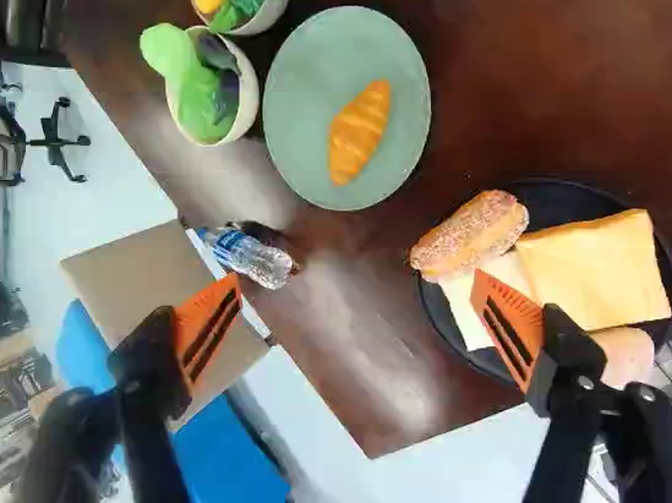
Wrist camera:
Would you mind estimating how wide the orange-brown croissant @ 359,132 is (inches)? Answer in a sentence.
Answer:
The breadth of the orange-brown croissant @ 359,132 is about 2.6 inches.
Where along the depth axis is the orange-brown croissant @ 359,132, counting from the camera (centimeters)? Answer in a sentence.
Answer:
The depth of the orange-brown croissant @ 359,132 is 36.0 centimeters.
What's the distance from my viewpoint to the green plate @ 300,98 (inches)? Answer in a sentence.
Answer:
The z-distance from the camera to the green plate @ 300,98 is 16.7 inches.
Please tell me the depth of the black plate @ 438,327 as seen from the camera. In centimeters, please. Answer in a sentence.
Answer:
Measured from the camera, the black plate @ 438,327 is 39.6 centimeters away.
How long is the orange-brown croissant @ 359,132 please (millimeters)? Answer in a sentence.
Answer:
The physical length of the orange-brown croissant @ 359,132 comes to roughly 130 millimeters.
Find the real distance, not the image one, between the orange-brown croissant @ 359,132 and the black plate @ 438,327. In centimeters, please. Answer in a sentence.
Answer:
A straight line from the orange-brown croissant @ 359,132 to the black plate @ 438,327 would be 27.4 centimeters long.
